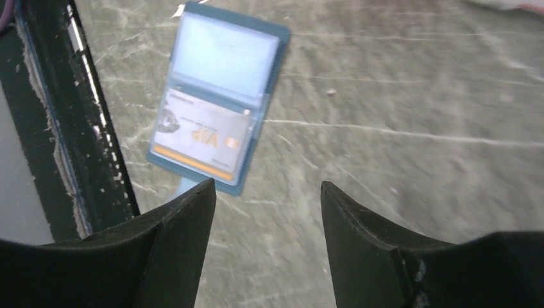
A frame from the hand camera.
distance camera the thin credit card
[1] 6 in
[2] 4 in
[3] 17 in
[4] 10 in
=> [4]
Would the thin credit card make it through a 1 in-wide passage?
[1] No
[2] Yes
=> [1]
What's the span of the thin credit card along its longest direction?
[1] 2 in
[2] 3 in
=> [2]
